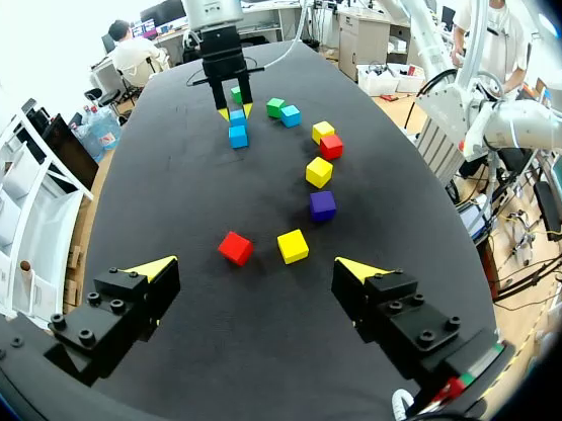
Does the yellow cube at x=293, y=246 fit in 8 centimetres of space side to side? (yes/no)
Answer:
yes
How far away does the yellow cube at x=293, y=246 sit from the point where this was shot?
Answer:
24.6 centimetres
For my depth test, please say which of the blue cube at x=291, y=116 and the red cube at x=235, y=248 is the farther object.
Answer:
the blue cube
